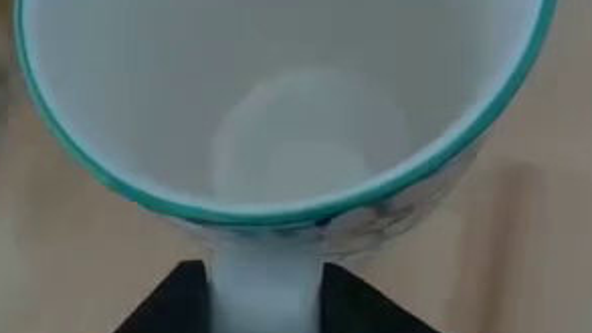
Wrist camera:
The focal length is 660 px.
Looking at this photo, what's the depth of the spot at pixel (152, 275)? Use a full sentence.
Measured from the camera, the spot at pixel (152, 275) is 25.1 cm away.
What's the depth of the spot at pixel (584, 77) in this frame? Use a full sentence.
From the viewpoint of this photo, the spot at pixel (584, 77) is 29.1 cm away.
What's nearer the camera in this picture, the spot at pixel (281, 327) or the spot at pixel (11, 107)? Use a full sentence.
Between the spot at pixel (281, 327) and the spot at pixel (11, 107), the lens is nearest to the spot at pixel (281, 327).
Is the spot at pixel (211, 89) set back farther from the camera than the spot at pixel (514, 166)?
no
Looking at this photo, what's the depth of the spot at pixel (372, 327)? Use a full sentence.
The depth of the spot at pixel (372, 327) is 8.1 cm.
